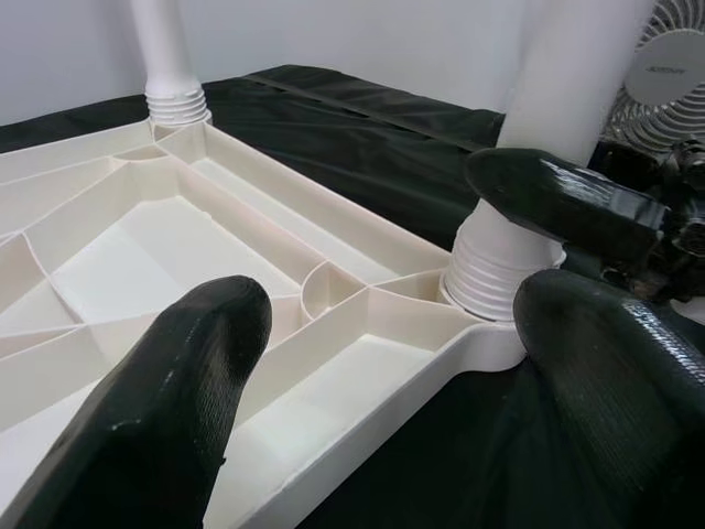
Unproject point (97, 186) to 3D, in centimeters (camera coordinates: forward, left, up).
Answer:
(29.6, 17.2, 5.0)

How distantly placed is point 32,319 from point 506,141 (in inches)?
9.83

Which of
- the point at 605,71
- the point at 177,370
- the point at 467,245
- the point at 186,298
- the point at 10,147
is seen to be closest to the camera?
the point at 177,370

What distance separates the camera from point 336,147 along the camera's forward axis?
429 mm

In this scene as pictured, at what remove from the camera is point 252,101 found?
525 millimetres

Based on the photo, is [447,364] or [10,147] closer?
[447,364]

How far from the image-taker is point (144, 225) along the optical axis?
11.99 inches

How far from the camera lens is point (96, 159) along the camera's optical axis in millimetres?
313

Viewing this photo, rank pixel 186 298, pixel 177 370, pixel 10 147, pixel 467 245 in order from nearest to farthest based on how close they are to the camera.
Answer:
pixel 177 370
pixel 186 298
pixel 467 245
pixel 10 147

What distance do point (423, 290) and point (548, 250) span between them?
0.215ft

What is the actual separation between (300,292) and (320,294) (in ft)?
0.034

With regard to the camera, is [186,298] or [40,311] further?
[40,311]

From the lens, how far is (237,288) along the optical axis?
3.53 inches

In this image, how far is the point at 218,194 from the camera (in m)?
0.299

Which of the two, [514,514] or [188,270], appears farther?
[188,270]

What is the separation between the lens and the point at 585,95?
0.506ft

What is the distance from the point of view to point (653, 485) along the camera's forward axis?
0.205ft

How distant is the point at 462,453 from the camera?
18.0 cm

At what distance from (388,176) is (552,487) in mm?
266

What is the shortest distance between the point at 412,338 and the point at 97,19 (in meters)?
0.464

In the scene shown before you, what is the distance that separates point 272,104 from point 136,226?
0.276 m

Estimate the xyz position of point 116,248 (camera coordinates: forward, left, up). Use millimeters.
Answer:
(286, 154, 9)

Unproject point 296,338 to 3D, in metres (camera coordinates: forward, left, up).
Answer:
(0.188, 0.025, -0.032)
